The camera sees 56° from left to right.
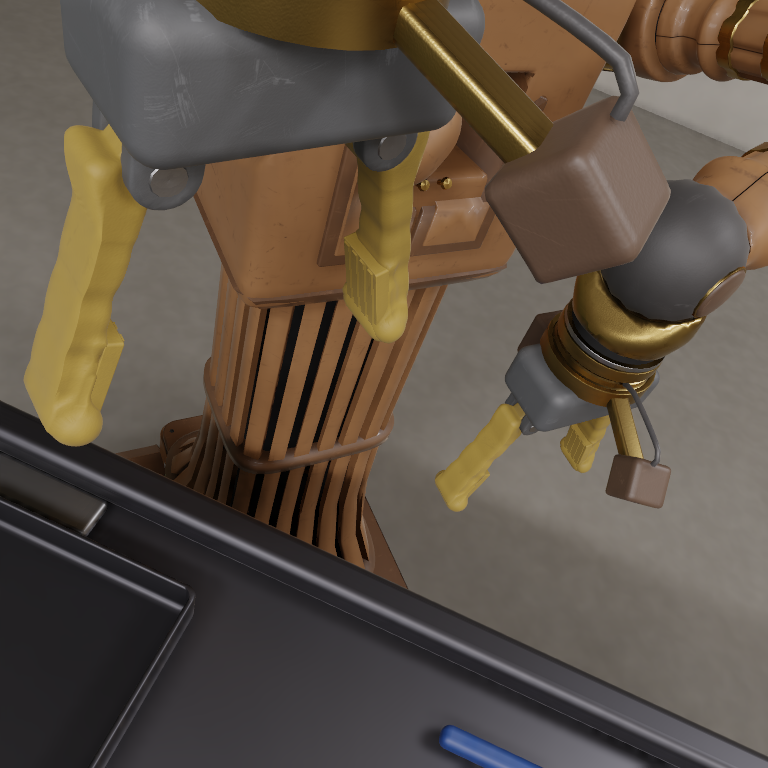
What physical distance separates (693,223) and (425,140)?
18.8cm

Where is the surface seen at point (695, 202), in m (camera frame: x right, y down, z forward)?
(0.149, -0.087, 0.344)

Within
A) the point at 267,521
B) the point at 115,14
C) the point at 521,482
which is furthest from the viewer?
the point at 521,482

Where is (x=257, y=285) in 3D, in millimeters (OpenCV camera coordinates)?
(-122, -95, 694)

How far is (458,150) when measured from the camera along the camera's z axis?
721 mm

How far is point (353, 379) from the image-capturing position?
92.5 centimetres

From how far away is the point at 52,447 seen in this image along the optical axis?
24.94 inches

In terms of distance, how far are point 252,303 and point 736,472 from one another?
177.9 cm

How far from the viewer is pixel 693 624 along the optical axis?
1690 mm

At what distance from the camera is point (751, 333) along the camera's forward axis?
8.198ft

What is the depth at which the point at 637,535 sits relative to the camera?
5.961 ft

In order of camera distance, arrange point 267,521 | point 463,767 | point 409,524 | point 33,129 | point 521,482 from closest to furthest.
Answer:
point 463,767
point 267,521
point 409,524
point 521,482
point 33,129

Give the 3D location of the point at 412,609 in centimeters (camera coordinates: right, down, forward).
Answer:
(2.5, 19.4, 61.9)

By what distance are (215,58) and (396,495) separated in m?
1.616

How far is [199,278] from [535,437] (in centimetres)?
102.7

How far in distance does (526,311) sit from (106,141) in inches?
85.81

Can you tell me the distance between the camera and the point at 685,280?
34.5 cm

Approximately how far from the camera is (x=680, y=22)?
2.106 feet

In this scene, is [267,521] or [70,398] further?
[267,521]

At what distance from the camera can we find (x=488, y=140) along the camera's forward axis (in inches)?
5.44

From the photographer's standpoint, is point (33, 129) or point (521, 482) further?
point (33, 129)

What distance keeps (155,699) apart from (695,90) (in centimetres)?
359.3

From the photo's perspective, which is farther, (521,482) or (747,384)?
(747,384)
